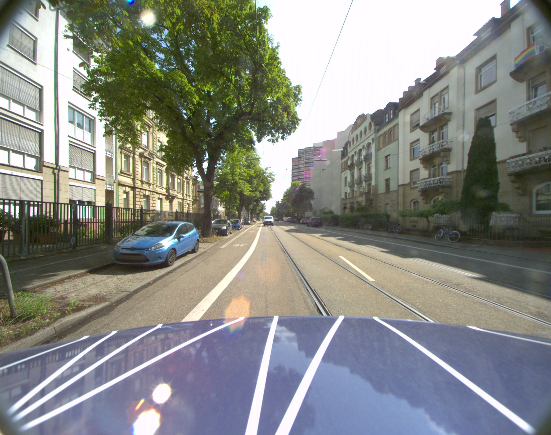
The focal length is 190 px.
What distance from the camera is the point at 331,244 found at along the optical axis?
11.7 metres

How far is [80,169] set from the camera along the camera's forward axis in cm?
1479

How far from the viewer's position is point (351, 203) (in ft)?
117

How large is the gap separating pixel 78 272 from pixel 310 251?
27.0 feet

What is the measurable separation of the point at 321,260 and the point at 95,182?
19223mm

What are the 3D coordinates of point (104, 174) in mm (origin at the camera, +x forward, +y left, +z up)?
(16769, 14896, 3897)

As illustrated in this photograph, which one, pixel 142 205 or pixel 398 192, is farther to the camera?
pixel 398 192

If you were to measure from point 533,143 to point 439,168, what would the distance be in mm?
6864

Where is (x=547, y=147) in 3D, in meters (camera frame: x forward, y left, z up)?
(12.13, -17.00, 4.53)

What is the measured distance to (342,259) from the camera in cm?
773

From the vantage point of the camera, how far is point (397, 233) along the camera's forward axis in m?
17.4

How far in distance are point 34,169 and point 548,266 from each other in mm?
25472

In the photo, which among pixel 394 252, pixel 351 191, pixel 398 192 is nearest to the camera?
pixel 394 252

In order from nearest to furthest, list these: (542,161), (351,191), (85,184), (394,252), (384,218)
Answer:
1. (394,252)
2. (542,161)
3. (85,184)
4. (384,218)
5. (351,191)

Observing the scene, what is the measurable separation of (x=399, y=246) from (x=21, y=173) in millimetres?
22283

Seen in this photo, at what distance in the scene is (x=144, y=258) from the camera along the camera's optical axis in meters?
5.72

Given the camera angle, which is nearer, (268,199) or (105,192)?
(105,192)

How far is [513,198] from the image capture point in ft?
45.2

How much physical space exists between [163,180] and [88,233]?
14.6 meters

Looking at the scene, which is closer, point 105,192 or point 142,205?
point 105,192

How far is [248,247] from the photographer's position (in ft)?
36.0

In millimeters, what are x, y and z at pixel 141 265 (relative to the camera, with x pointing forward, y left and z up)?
(5613, 3935, -1317)

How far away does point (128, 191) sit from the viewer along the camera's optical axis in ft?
65.1
